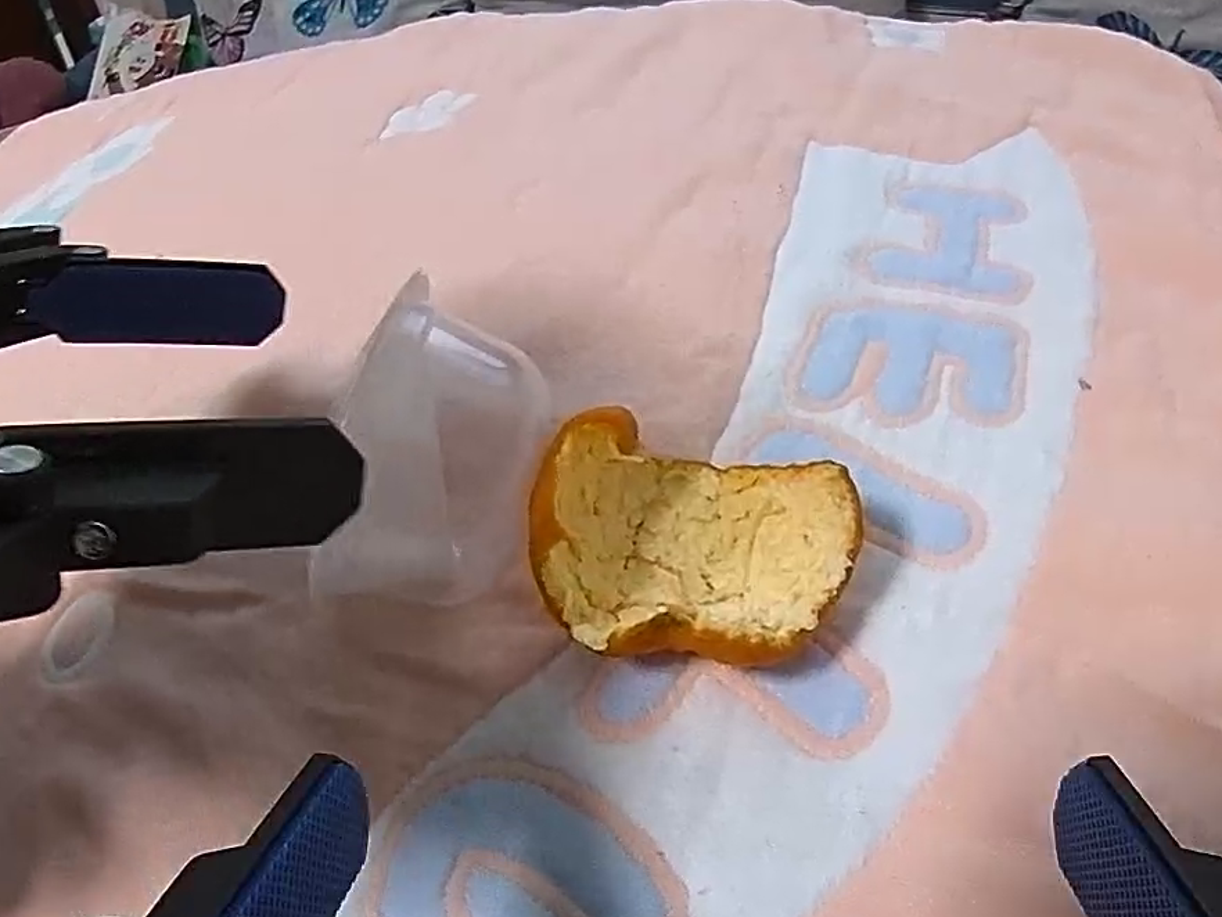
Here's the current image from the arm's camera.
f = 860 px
If a robot sorting these two by position mixed up its rule and ordered them left-to-right instead of right-to-left, which comes first, the peel or the cup? Answer in JSON. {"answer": "the cup"}
Would shifting the peel to the right, in the camera's view, reduce its clearance from the cup? Answer in JSON. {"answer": "no"}
